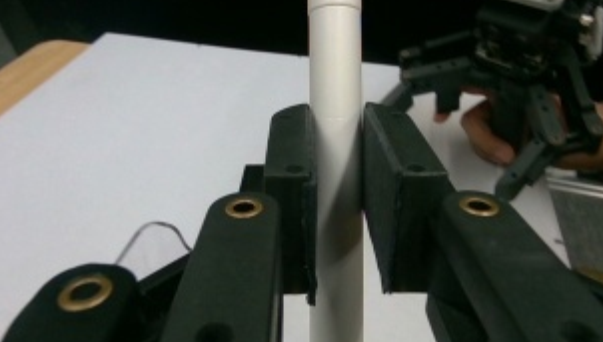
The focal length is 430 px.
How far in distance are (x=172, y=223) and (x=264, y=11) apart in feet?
1.79

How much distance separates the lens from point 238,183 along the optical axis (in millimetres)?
356

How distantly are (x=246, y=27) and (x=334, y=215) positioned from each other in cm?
75.3

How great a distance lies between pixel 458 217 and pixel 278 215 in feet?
0.10

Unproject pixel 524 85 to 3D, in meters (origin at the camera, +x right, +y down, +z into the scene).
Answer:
(0.147, -0.057, 0.281)

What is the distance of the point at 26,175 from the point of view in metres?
0.36

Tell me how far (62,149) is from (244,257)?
15.17 inches

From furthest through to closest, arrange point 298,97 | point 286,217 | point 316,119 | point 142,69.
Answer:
1. point 142,69
2. point 298,97
3. point 316,119
4. point 286,217

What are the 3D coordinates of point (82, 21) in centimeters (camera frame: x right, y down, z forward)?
(-51.9, -35.6, 102.4)

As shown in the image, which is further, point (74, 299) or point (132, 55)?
point (132, 55)

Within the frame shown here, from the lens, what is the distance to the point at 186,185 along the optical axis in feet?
1.17

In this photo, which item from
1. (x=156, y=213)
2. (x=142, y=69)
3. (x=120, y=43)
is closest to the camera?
(x=156, y=213)

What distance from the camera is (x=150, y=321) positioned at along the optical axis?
0.07 meters

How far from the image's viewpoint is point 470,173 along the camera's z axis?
1.175 ft

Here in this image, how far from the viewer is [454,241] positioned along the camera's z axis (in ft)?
0.23

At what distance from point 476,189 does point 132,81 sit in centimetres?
36.4

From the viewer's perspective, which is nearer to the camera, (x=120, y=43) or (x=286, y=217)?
(x=286, y=217)

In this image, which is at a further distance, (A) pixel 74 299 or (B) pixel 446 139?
(B) pixel 446 139

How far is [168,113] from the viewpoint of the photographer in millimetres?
428

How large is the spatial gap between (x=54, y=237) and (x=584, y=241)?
3.734 feet

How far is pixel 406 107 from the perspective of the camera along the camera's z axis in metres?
0.31

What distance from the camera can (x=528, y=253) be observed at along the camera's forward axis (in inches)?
2.50

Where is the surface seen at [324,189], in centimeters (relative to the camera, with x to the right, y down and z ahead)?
(0.6, 0.4, 10.8)
